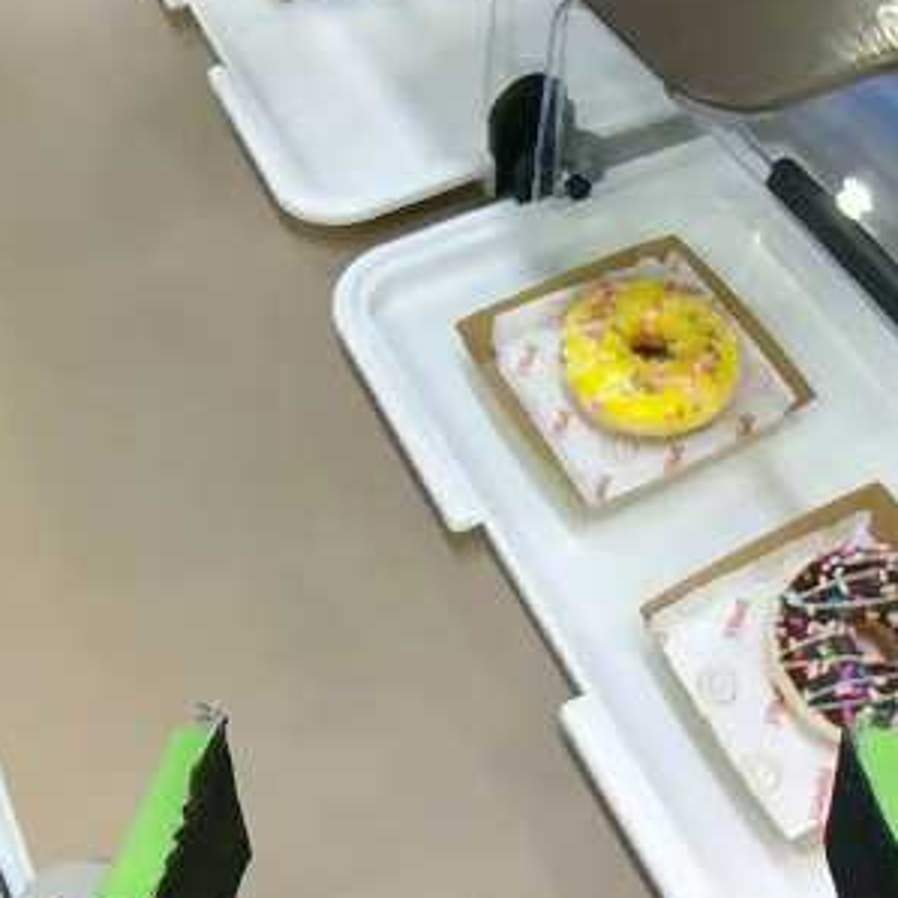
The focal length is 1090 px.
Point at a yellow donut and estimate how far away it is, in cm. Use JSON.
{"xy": [647, 352], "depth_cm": 55.1}
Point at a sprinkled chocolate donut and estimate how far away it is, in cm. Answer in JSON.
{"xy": [875, 635], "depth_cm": 45.2}
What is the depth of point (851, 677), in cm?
44.0
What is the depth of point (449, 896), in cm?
43.3
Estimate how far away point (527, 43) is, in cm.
72.1
